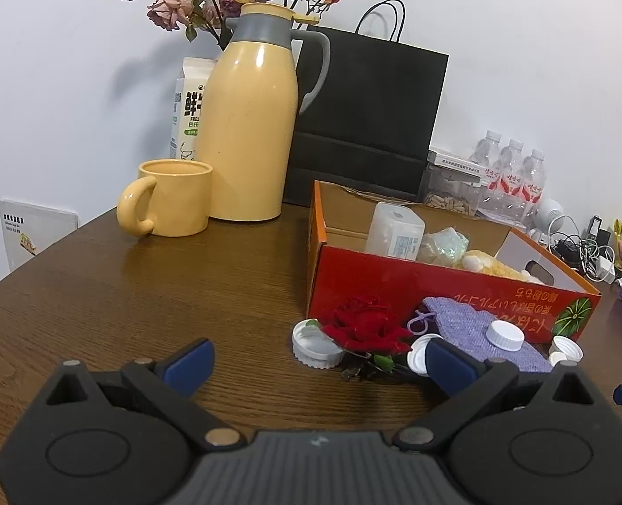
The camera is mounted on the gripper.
The z-distance from the camera to point [320, 365] is 21.9 cm.
The z-distance from the camera to point [487, 104] is 59.4 cm.
The z-distance from the camera to point [210, 219] is 44.4 cm.
